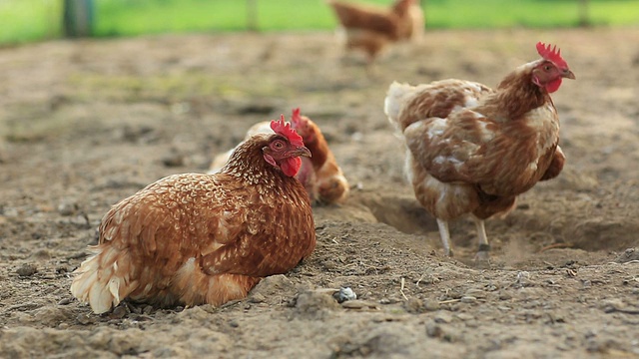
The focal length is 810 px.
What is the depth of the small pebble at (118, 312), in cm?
397.1
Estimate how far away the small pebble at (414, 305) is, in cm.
375.4
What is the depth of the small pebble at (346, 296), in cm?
391.6
